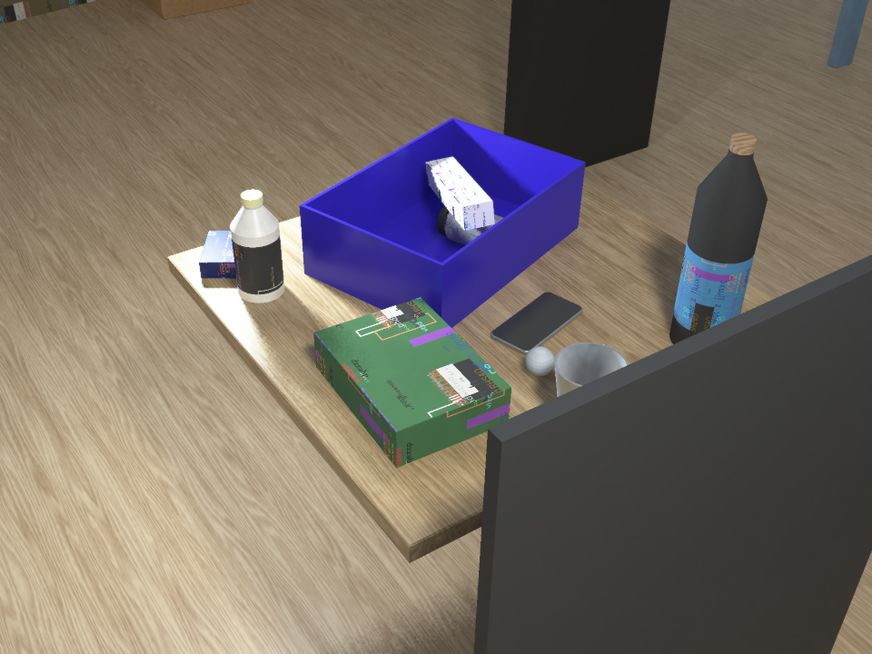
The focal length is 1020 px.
The bottle at pixel (257, 251) lies at a distance from the ball at pixel (540, 361) of about 0.43 metres.
The straight-line distance between pixel (704, 368) and the phone at pixel (536, 322) is 0.49 metres.
Of the two, pixel (582, 569) and the phone at pixel (536, 322), the farther is the phone at pixel (536, 322).
Seen from the camera, the ball at pixel (540, 361) lies at a depth of 1.34 metres.
Pixel (454, 344) lies at a distance from pixel (76, 380) of about 1.45 metres.
